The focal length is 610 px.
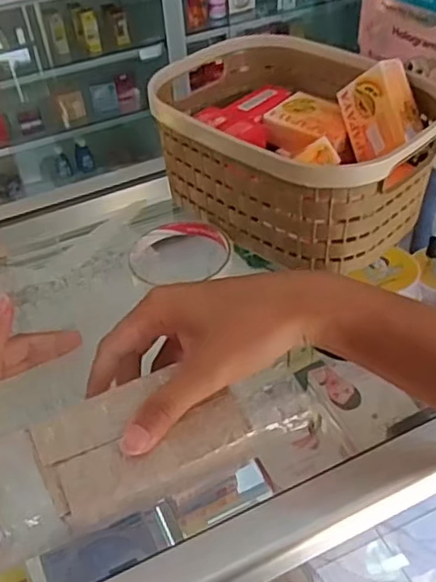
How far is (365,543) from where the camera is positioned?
1.275m

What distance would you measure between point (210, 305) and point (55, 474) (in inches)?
4.36

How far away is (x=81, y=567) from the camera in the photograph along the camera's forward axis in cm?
44.0

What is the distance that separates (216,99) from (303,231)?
0.179 metres

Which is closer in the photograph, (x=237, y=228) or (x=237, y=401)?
(x=237, y=401)

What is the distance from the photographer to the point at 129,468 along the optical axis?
29.3 cm

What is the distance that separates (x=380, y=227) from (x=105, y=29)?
1594 mm

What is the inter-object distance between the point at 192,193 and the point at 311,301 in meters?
0.223

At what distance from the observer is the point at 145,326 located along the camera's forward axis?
0.329 meters

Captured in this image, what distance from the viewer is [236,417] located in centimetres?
31.0

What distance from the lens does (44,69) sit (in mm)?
2711

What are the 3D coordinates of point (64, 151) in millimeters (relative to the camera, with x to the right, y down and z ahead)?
(-471, -427, 1904)

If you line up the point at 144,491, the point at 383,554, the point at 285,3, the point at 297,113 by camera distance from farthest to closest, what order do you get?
the point at 285,3 → the point at 383,554 → the point at 297,113 → the point at 144,491

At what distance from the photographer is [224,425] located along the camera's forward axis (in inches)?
12.08

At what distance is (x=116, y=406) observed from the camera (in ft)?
1.015

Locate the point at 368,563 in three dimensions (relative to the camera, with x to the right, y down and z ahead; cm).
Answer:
(31.7, 57.4, 125.9)

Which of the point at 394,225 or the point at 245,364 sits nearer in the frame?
the point at 245,364

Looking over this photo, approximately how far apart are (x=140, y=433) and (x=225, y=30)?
1.870 meters

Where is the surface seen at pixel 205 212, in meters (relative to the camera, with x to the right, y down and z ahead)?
(-0.010, -0.063, 0.494)

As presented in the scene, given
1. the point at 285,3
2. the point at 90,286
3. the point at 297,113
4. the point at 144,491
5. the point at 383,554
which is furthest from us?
the point at 285,3

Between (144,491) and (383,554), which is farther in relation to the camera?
(383,554)

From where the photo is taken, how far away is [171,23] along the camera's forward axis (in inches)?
69.23

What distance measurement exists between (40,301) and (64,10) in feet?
4.996
